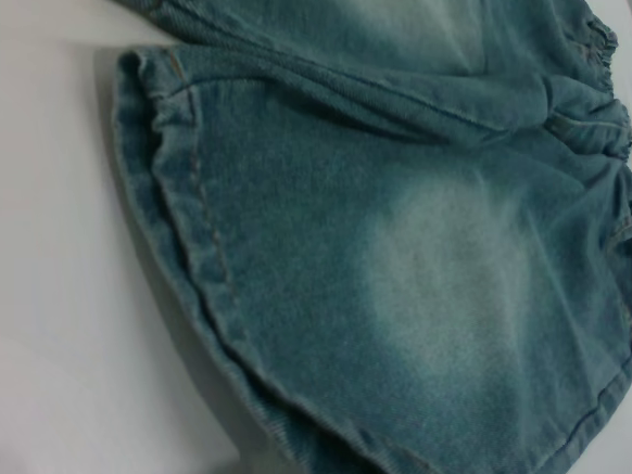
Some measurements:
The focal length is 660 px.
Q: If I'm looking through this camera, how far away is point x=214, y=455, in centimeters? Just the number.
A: 17.5
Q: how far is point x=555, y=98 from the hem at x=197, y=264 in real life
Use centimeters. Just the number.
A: 25.0
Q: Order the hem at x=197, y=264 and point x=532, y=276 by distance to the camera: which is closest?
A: hem at x=197, y=264
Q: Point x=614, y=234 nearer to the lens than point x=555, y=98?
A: no
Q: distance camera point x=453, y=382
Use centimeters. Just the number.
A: 26.9
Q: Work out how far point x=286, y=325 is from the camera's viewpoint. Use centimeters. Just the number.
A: 20.1
